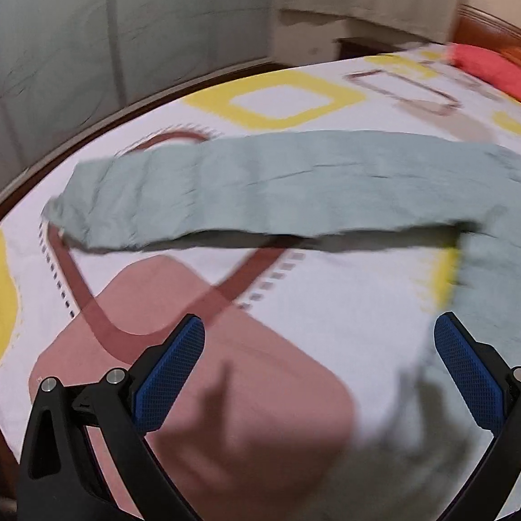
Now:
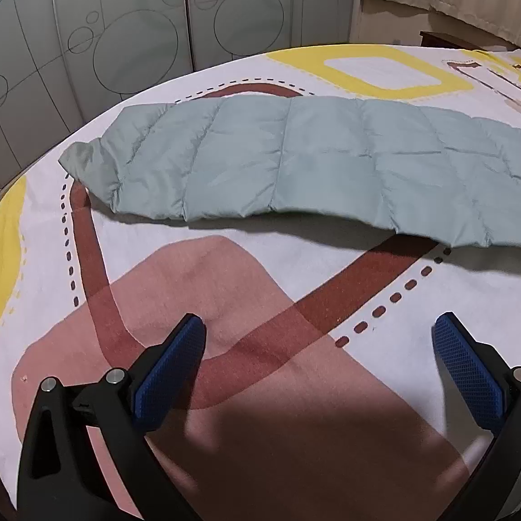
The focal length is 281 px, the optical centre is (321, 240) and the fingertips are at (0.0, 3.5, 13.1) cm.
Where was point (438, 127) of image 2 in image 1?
[313, 149]
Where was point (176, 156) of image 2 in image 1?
[126, 203]
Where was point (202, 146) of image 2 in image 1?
[142, 193]
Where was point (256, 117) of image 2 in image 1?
[176, 166]
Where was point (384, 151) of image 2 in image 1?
[267, 178]
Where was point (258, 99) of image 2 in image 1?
[176, 149]
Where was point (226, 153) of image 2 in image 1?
[159, 197]
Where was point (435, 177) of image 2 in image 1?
[304, 190]
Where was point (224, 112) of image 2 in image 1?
[154, 163]
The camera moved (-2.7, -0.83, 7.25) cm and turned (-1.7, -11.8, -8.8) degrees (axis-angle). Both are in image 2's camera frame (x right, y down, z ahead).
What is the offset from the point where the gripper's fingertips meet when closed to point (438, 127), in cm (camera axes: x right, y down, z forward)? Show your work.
Same point in image 1: (313, 149)
Lens distortion: too large to triangulate
Depth ≈ 18.8 cm
Right of the camera ≈ 8.9 cm
Down from the camera ≈ -8.6 cm
From the fingertips = (right, down, depth) − fingertips = (8.9, -8.6, 18.8) − (0.0, 3.5, 13.1) = (8.9, -12.1, 5.7) cm
Between the fingers? no
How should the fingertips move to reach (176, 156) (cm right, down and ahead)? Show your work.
Same point in image 1: (126, 203)
Lens distortion: too large to triangulate
Depth ≈ 14.9 cm
Right of the camera ≈ -8.8 cm
Down from the camera ≈ -5.1 cm
From the fingertips = (right, down, depth) − fingertips = (-8.8, -5.1, 14.9) − (0.0, 3.5, 13.1) = (-8.8, -8.6, 1.8) cm
Between the fingers? no
